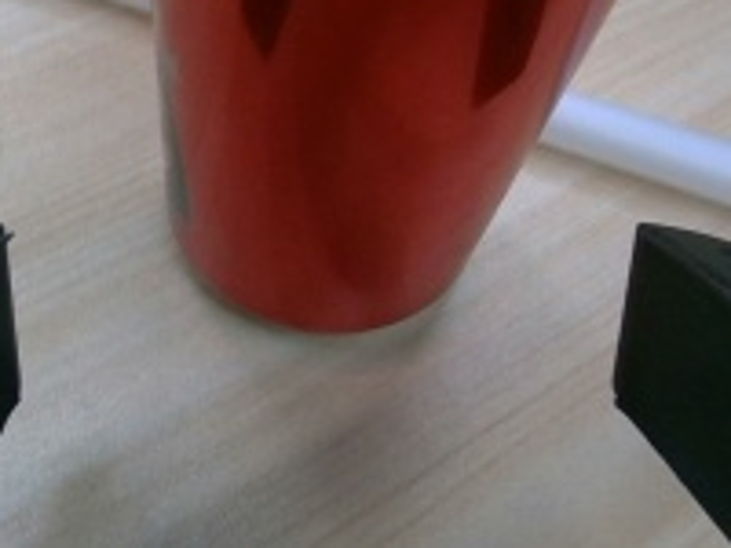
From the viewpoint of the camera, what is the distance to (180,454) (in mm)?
126

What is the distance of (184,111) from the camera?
10.2 centimetres

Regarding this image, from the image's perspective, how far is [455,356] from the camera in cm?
14.2

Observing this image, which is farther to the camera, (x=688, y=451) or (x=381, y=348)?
(x=381, y=348)

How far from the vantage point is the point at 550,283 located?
0.153 metres

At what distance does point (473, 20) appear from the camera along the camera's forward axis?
78 mm

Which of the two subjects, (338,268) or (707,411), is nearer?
(707,411)

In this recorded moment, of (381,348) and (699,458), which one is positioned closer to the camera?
(699,458)

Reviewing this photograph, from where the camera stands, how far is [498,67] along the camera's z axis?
86 mm

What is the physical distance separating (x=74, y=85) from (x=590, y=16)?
0.109 m

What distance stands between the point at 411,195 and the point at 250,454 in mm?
52

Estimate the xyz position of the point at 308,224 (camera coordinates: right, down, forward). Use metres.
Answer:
(-0.008, -0.007, 0.108)

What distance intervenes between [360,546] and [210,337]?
41mm

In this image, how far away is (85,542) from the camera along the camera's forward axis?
11.7cm

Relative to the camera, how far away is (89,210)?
14.3 cm

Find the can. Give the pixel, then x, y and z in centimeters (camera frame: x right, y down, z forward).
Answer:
(363, 52), at (0.0, -2.3, 8.1)

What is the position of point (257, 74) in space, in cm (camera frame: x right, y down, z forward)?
(-1.2, -2.2, 8.7)

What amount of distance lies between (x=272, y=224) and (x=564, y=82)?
4.2 cm
